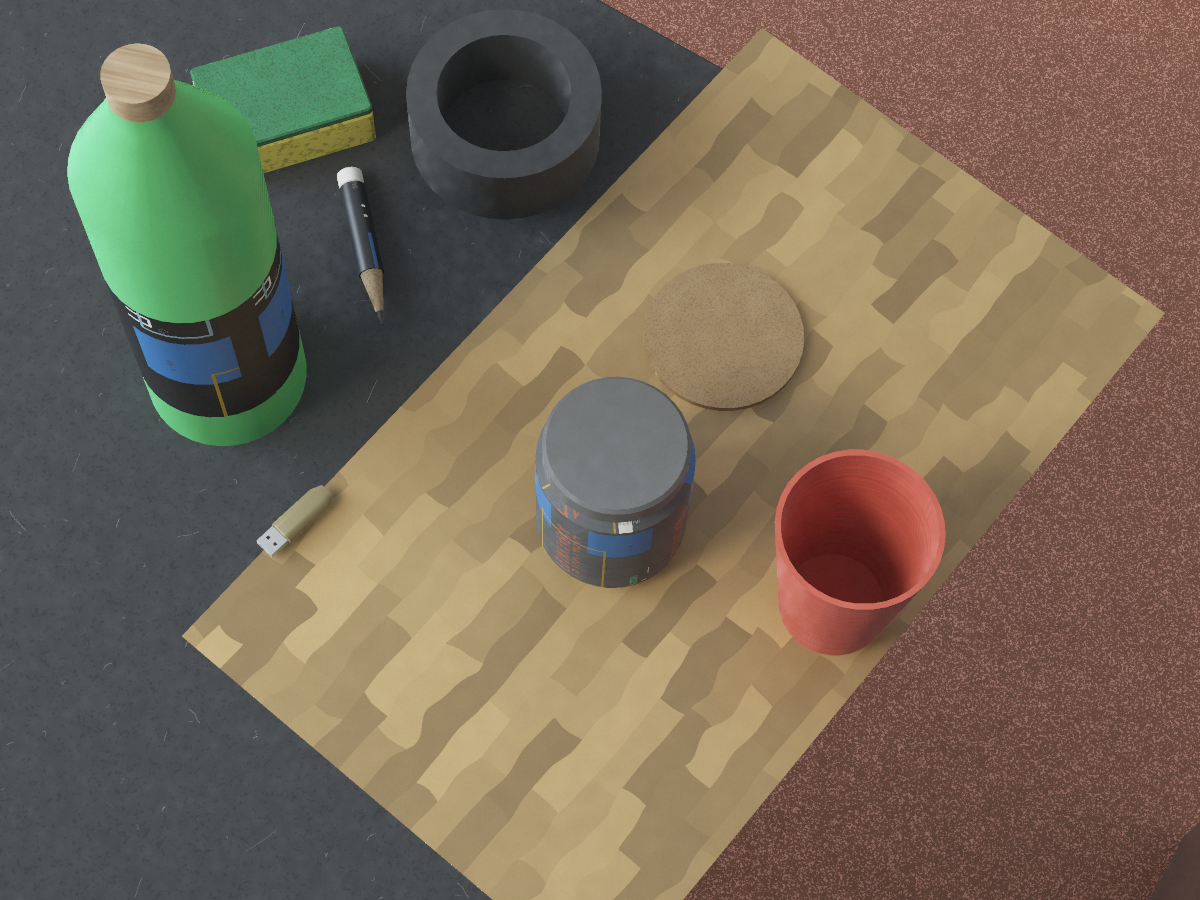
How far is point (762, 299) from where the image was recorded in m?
1.290

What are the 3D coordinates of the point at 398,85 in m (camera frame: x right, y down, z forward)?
(-0.119, -0.214, 1.344)

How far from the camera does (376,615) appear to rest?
1217 millimetres

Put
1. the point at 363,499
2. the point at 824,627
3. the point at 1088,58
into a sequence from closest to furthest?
the point at 824,627 → the point at 363,499 → the point at 1088,58

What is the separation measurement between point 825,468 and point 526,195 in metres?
0.262

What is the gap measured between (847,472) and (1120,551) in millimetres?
1002

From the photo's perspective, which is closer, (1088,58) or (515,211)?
(515,211)

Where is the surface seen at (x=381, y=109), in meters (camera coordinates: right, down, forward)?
(-0.128, -0.199, 1.337)

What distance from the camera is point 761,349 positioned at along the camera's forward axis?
1278mm

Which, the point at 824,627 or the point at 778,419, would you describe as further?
the point at 778,419

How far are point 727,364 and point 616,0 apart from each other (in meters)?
1.106

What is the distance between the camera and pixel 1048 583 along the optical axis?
2072 millimetres

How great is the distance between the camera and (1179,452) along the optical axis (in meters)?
2.125

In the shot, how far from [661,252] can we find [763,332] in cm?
7.7

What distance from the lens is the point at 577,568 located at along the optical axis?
120.4cm

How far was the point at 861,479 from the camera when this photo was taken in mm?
1157

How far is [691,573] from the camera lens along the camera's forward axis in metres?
1.230
